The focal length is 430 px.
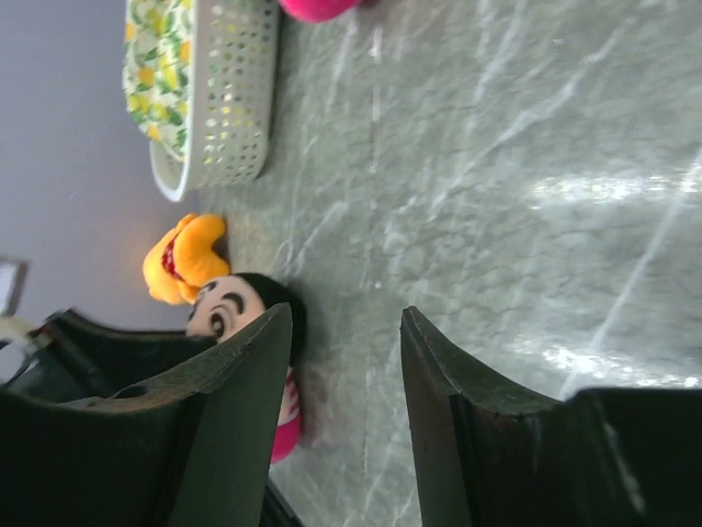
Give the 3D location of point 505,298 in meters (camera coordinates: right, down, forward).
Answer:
(0.071, 0.018, 0.210)

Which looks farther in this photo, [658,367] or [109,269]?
[109,269]

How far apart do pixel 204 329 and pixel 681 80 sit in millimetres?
341

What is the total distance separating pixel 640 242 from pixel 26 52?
0.785 m

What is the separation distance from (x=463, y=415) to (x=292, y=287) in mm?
365

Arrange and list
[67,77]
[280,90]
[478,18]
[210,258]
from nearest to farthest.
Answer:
[478,18] → [280,90] → [210,258] → [67,77]

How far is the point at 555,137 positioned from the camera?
7.26 inches

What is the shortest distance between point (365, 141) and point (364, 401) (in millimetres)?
188

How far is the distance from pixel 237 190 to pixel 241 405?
486 millimetres

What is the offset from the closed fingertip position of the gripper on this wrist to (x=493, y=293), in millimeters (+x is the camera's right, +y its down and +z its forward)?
(72, -2, 66)

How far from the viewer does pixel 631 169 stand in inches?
6.28

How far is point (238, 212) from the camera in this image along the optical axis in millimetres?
544

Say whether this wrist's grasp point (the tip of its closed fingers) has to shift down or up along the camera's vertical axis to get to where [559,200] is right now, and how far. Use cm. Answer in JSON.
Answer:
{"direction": "up", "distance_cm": 4.5}

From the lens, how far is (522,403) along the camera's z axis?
0.068 meters

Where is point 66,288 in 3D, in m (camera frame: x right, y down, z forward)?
(-0.449, 0.041, 0.655)

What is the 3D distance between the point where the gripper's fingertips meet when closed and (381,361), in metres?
0.160

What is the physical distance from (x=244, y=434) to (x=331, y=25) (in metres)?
0.331

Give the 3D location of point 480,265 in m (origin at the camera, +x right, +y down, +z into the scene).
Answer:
(0.063, 0.002, 0.222)

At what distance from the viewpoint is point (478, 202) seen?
0.221 metres

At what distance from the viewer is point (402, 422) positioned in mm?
282

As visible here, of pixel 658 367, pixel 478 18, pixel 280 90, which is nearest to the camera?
pixel 658 367

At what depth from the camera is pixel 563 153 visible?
0.182 metres

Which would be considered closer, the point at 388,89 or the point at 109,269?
the point at 388,89

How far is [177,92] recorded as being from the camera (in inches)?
17.86

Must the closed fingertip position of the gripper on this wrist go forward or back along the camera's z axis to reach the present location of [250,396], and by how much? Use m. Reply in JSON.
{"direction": "back", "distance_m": 0.050}

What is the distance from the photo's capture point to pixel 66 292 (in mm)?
656
